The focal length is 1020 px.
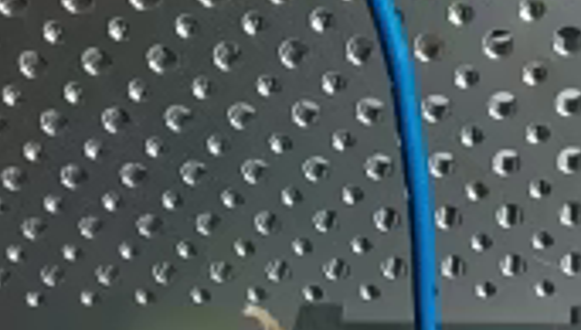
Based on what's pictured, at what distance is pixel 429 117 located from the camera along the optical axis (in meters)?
0.310

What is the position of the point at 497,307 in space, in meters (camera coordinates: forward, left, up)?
(0.343, -0.070, -0.049)

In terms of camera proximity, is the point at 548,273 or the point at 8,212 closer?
the point at 548,273

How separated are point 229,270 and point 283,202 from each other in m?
0.039

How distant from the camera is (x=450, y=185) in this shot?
0.320 meters

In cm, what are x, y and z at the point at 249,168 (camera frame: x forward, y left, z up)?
(33.5, 1.3, -0.1)

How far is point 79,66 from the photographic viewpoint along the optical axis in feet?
1.064

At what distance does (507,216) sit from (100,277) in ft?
0.476

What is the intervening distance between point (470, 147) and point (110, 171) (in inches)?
4.60

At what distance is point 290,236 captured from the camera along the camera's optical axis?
0.344 meters

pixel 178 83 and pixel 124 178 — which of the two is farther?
pixel 124 178

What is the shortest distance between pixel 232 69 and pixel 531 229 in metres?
0.106

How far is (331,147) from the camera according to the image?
322 millimetres

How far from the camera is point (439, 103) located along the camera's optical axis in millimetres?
310

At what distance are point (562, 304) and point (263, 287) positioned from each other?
0.103m

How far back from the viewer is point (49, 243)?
0.365 metres

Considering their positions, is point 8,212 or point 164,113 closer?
point 164,113

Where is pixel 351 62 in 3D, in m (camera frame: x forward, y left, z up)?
(0.304, -0.018, 0.030)

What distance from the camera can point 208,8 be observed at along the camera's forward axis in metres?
0.304

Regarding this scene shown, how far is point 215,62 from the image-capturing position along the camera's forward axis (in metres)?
0.314

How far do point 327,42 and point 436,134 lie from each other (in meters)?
0.043
